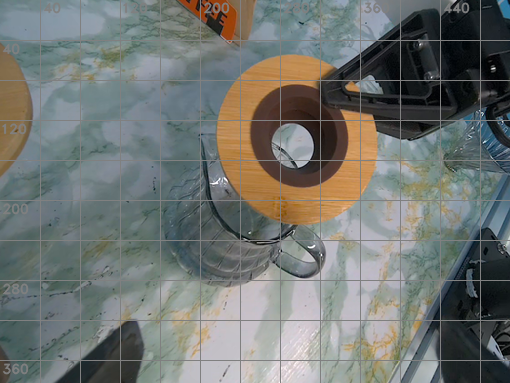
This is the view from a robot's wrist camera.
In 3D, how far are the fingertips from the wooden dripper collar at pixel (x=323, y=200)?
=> The gap is 9.7 centimetres.
